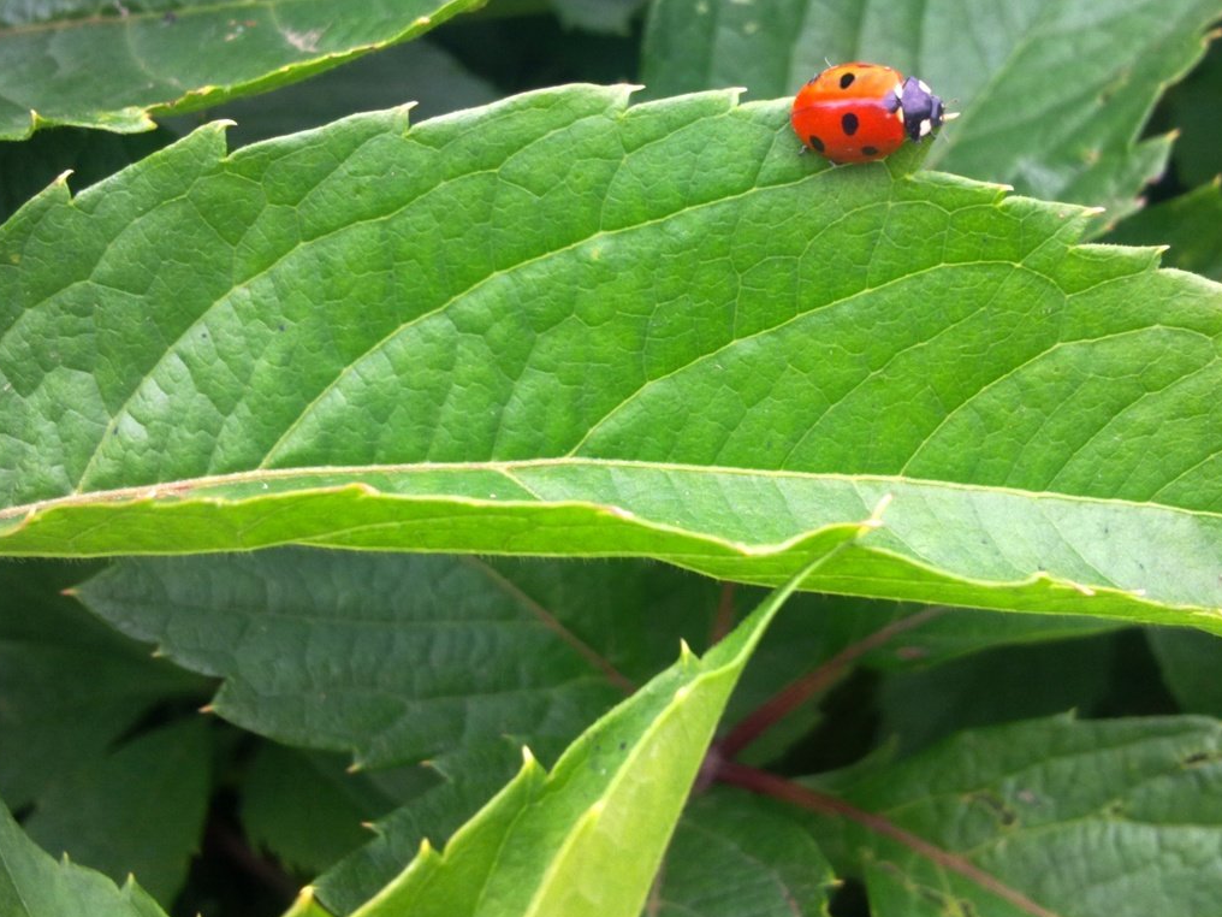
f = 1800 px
Estimate the distance between the camera and the ladybug's red shell.
A. 1.6 inches
B. 3.3 inches
-> B
Give me the depth of the red plant stem near <814, 684>.
A. 6.4 inches
B. 3.9 inches
-> B
What's the camera depth reading for the spot at pixel <484, 663>?
A. 3.7 inches
B. 2.4 inches
C. 8.6 inches
D. 5.6 inches
-> A
Could you estimate how far the spot at pixel <1122, 532> is from the camera?
A. 5.5 inches
B. 3.2 inches
C. 1.8 inches
D. 9.4 inches
-> B
